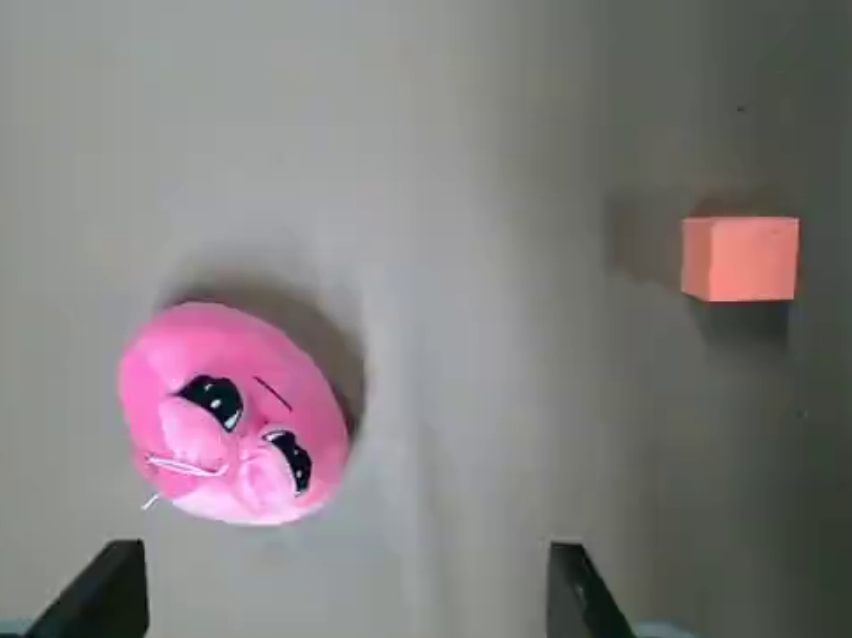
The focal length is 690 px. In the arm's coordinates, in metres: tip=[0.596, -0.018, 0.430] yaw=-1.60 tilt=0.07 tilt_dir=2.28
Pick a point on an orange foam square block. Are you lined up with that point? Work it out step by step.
Orange foam square block: at (739, 259)
Where the gripper would land: (411, 304)
Offset right in the image ≈ 0.244 m
Offset up in the image ≈ 0.041 m
Image right, in the arm's axes = (cos(yaw), sin(yaw)) = (cos(-1.60), sin(-1.60)) = (-0.029, -1.000)
Image up, in the arm's axes = (-sin(yaw), cos(yaw)) = (1.000, -0.029)
Move = offset right · image right + offset up · image up = 0.244 · (-0.029, -1.000) + 0.041 · (1.000, -0.029) = (0.034, -0.245) m
New position = tip + move = (0.596, -0.018) + (0.034, -0.245) = (0.630, -0.263) m
Length of the move = √(0.034² + (-0.245)²) = 0.247 m
Lined up (within 0.02 m)? 0.247 ≥ 0.02, so no
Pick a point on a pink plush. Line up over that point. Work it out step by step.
Pink plush: at (233, 415)
Where the gripper would land: (411, 304)
Offset right in the image ≈ -0.110 m
Offset up in the image ≈ -0.051 m
Image right, in the arm's axes = (cos(yaw), sin(yaw)) = (cos(-1.60), sin(-1.60)) = (-0.029, -1.000)
Image up, in the arm's axes = (-sin(yaw), cos(yaw)) = (1.000, -0.029)
Move = offset right · image right + offset up · image up = -0.110 · (-0.029, -1.000) + (-0.051) · (1.000, -0.029) = (-0.048, 0.111) m
New position = tip + move = (0.596, -0.018) + (-0.048, 0.111) = (0.548, 0.093) m
Length of the move = √((-0.048)² + 0.111²) = 0.121 m
Lined up to begin with (within 0.02 m)? 0.121 ≥ 0.02, so no
